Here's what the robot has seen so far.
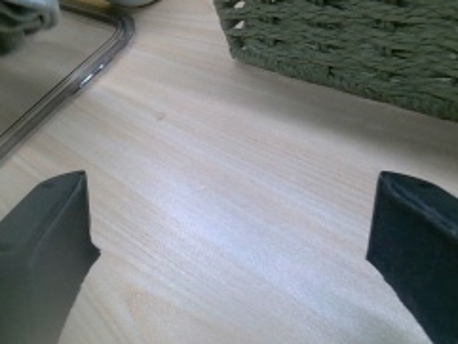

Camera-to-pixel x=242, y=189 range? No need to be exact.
I'd estimate 18 cm.
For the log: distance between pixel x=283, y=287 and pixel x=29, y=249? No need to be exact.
Estimated: 10 cm.
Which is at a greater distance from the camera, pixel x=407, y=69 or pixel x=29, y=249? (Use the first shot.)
Farther: pixel x=407, y=69
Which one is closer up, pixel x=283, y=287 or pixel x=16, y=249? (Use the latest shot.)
Looks like pixel x=16, y=249.
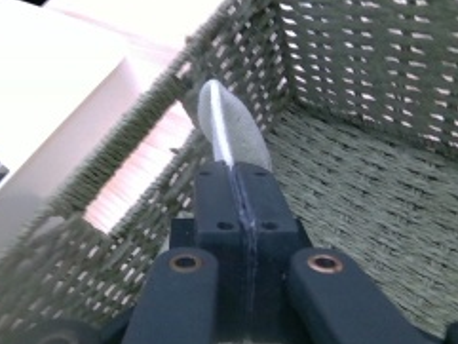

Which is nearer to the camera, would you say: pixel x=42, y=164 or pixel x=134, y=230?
Looks like pixel x=134, y=230.
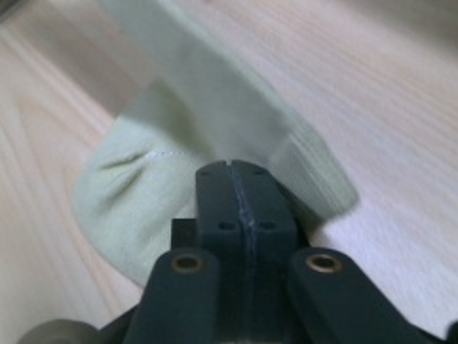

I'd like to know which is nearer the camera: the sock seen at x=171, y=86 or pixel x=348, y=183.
The closer one is pixel x=348, y=183.
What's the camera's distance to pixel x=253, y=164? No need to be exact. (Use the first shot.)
The camera is 19 cm from pixel x=253, y=164.
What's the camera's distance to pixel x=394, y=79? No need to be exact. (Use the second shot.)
About 24 cm.
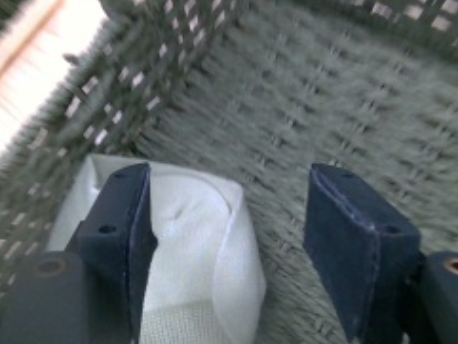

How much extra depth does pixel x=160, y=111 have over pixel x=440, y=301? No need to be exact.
Something like 13 cm.
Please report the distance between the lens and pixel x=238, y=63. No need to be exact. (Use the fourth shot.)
20 cm.
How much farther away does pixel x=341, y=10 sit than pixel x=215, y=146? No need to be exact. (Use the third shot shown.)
Pixel x=341, y=10 is farther by 3 cm.
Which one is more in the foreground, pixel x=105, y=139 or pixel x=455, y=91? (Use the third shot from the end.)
That's pixel x=105, y=139.
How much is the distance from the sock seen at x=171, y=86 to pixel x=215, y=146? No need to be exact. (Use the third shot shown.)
That's roughly 3 cm.
